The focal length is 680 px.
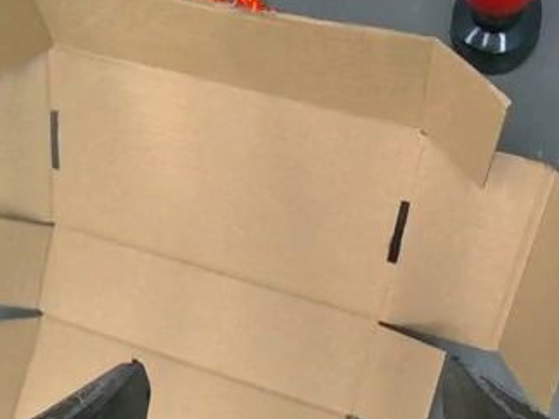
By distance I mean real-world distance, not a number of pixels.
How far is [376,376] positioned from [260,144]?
119 mm

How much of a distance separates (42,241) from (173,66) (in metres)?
0.122

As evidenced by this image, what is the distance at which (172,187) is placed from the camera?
332mm

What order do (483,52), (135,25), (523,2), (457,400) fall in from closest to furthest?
(457,400), (523,2), (135,25), (483,52)

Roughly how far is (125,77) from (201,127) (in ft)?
0.133

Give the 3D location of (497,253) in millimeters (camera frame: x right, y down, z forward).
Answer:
(92, 19, 281)

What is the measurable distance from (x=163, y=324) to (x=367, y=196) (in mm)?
124

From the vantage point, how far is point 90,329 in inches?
13.88

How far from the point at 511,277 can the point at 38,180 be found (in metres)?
0.233

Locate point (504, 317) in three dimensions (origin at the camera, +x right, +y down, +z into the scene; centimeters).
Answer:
(9.8, 4.7, 28.7)

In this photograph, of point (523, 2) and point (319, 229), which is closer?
point (523, 2)

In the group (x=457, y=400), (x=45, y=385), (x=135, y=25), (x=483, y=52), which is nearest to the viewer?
(x=457, y=400)

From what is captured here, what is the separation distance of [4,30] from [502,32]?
0.710ft

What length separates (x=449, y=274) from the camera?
0.295 m

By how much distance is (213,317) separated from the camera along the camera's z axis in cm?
33.4

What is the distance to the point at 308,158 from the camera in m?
0.306

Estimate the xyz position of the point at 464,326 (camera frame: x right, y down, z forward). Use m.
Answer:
(0.083, 0.053, 0.298)

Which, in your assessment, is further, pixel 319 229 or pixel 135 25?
pixel 319 229

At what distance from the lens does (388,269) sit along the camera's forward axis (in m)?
0.304

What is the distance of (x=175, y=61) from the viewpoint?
0.301m

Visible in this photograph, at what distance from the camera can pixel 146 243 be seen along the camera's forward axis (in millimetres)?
342

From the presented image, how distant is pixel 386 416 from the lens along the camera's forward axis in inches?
11.92

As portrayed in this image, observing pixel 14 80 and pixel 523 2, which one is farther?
pixel 14 80
